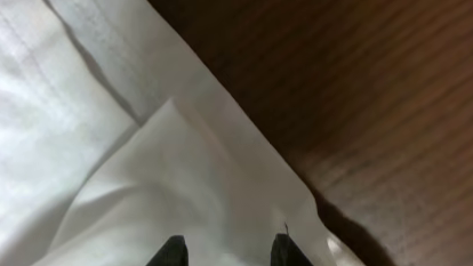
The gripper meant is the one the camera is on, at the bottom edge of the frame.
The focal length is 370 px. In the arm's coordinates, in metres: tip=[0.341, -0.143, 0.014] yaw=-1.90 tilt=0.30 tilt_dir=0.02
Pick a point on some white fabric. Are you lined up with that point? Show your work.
White fabric: pixel (8, 251)
Spot straight below the gripper: (237, 228)
Offset right in the image ≈ -0.083 m
Offset up in the image ≈ -0.017 m
Image right, in the arm's axes = (cos(yaw), sin(yaw)) = (cos(-1.90), sin(-1.90)) = (-0.323, -0.946)
Image up, in the arm's axes = (-sin(yaw), cos(yaw)) = (0.946, -0.323)
Move = offset right · image right + offset up · image up = -0.083 · (-0.323, -0.946) + (-0.017) · (0.946, -0.323) = (0.011, 0.084) m
Goal = tip + move = (0.341, -0.143) + (0.011, 0.084) = (0.352, -0.059) m
Distance to move = √(0.011² + 0.084²) = 0.085 m
Lined up (within 0.02 m)? 0.085 ≥ 0.02, so no
